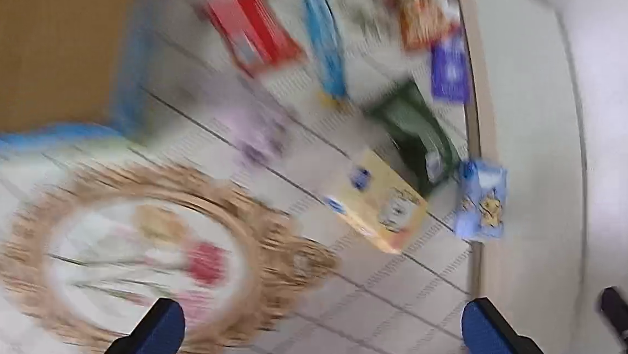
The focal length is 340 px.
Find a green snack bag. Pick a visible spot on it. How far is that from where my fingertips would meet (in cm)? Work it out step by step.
Where the fingertips would meet: pixel (321, 289), depth ≈ 13.1 cm
Green snack bag: pixel (428, 153), depth ≈ 36.4 cm
Ahead = object depth - fingertip depth = 36.4 - 13.1 = 23.3 cm
Right of the fingertips ≈ 12.0 cm
Down from the fingertips ≈ -8.8 cm
Total distance = √(ahead² + right² + down²) = √(23.3² + 12.0² + (-8.8)²) = 27.6 cm
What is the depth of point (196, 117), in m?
0.323
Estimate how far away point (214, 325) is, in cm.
32.7
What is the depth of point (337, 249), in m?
0.365
